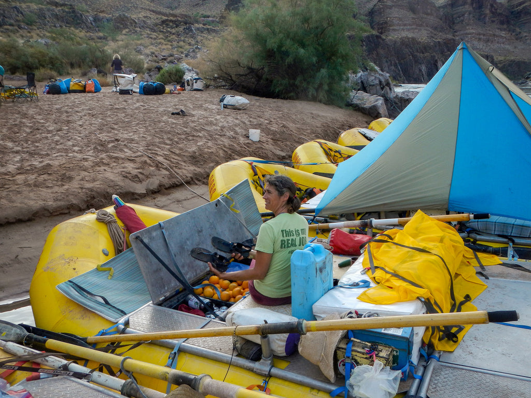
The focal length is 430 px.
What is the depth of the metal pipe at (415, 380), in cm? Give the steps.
Edges: (424, 358), (408, 397)
Real size ~ 24.5 cm
Size in the image = sqrt((424 - 408)**2 + (397 - 358)**2) = 42 px
Depth = focal length * real size / size in the image = 430 * 24.5 / 42 = 250.8 cm
